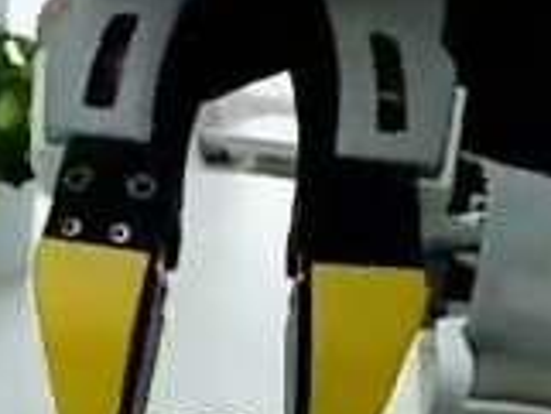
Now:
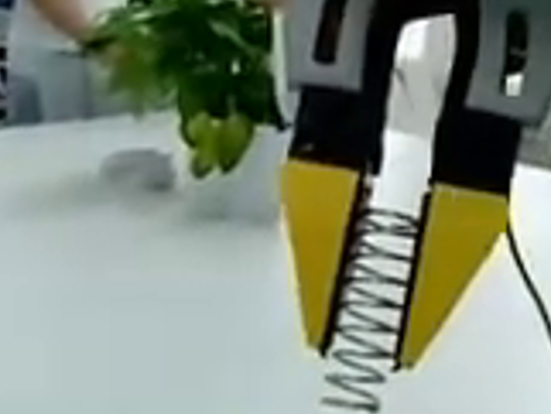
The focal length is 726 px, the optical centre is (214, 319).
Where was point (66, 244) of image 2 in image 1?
out of view
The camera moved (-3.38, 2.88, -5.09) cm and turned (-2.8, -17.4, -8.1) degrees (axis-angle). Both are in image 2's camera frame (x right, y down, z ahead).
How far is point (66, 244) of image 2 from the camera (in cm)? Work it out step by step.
Same point in image 1: out of view, so can't triangulate
Depth: about 77.7 cm
